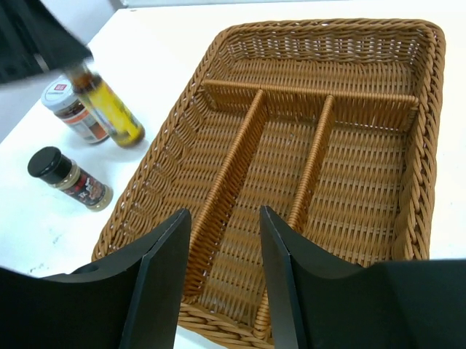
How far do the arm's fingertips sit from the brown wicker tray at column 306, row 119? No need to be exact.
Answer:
10in
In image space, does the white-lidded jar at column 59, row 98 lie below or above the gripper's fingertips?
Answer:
above
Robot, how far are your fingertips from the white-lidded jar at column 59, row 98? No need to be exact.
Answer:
15in
